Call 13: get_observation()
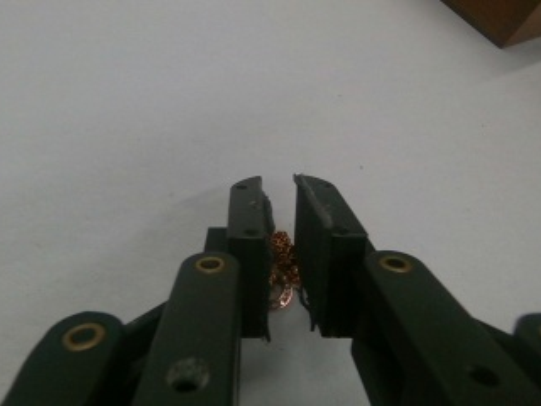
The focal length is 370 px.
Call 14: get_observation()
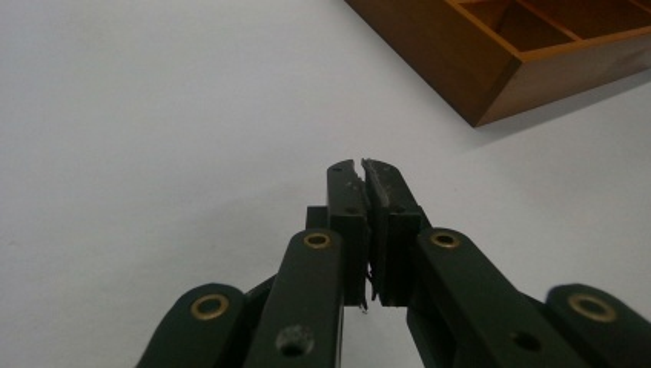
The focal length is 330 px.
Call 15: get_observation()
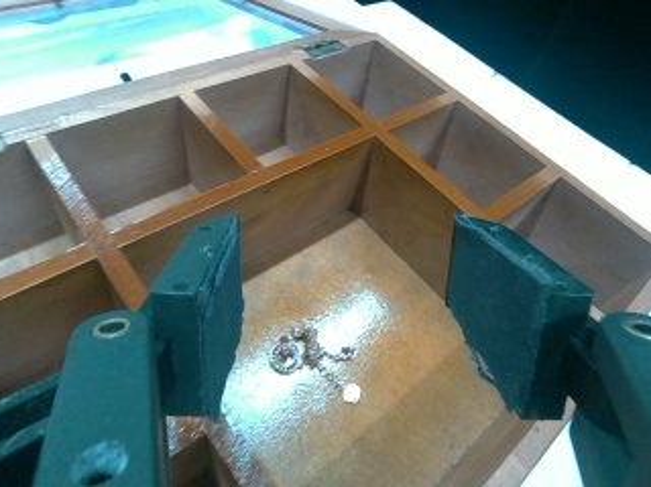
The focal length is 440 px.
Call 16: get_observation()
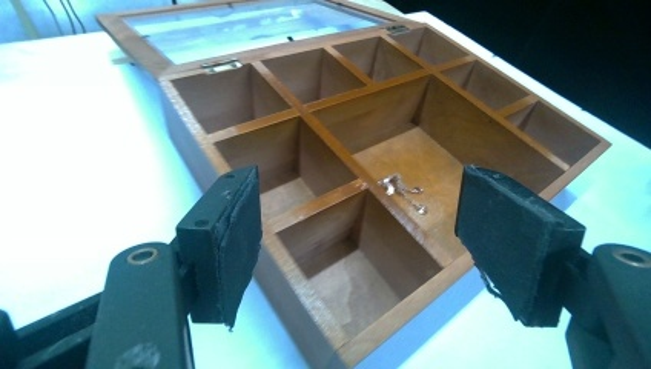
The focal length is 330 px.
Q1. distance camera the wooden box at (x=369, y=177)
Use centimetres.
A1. 17.9 cm

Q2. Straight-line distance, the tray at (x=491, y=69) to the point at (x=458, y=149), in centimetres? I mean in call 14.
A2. 5.0 cm

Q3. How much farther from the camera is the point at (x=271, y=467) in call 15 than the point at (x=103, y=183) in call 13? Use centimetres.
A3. 3.9 cm

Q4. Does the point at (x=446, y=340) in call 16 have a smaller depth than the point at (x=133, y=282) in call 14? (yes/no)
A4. no

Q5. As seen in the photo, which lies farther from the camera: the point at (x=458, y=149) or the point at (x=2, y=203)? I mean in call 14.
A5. the point at (x=458, y=149)

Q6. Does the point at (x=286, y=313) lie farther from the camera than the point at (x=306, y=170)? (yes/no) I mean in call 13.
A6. no

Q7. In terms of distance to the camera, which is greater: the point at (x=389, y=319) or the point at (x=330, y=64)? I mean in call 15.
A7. the point at (x=330, y=64)

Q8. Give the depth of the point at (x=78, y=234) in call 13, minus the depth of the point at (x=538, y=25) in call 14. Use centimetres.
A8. -11.8 cm

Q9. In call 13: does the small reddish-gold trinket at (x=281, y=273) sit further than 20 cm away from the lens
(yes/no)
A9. no

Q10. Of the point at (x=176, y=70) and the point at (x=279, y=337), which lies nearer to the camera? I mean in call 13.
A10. the point at (x=279, y=337)

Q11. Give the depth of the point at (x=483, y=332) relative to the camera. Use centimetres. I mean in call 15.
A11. 9.4 cm

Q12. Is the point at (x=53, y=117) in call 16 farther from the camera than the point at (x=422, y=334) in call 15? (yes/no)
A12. yes

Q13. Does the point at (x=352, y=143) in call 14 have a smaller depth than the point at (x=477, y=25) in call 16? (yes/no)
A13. yes

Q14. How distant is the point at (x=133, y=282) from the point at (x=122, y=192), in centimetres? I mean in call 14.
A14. 4.4 cm

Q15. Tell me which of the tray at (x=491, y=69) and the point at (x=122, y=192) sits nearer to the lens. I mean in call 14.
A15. the point at (x=122, y=192)

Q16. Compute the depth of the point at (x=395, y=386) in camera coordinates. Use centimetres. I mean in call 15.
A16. 18.3 cm

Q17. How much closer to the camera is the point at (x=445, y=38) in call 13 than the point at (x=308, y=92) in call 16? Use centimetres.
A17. 9.7 cm

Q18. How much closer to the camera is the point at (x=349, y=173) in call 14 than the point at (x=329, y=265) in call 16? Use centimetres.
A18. 9.5 cm

